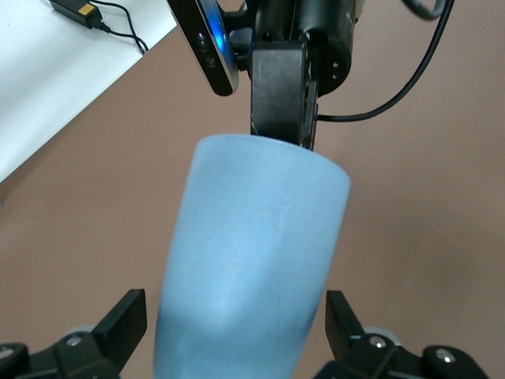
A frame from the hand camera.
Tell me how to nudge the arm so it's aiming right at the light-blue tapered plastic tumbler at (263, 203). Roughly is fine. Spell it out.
Fourteen millimetres to the right and sixty-one millimetres up.
